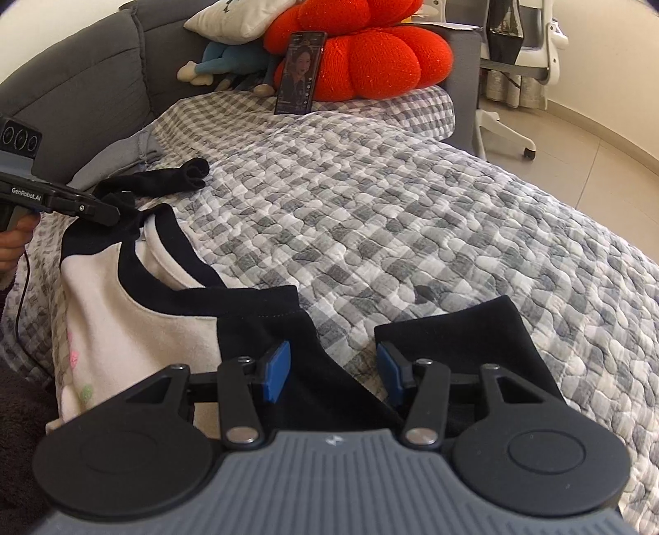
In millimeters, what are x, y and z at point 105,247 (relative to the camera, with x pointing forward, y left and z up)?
(194, 180, 20)

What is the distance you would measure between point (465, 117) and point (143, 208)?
80.8cm

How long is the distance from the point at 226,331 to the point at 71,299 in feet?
0.427

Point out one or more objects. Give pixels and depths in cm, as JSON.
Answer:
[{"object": "phone", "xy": [300, 73], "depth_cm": 43.6}, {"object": "red cushion", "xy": [367, 62], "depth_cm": 40.9}]

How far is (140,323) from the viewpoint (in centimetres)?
15.1

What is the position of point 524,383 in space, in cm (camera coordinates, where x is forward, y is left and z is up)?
(7.0, -5.5, -3.1)

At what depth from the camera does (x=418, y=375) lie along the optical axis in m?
0.091

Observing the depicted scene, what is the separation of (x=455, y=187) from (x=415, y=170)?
0.049 m

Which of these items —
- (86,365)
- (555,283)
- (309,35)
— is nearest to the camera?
(86,365)

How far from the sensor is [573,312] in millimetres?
167

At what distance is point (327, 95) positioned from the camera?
464mm

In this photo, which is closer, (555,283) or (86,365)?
(86,365)

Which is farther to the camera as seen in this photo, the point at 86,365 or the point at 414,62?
the point at 414,62

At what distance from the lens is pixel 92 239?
20.0cm

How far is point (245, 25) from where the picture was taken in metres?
0.429

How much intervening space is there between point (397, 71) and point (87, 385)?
0.545 meters

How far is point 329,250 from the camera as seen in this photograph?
23.6 centimetres

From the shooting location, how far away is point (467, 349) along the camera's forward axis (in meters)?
0.156
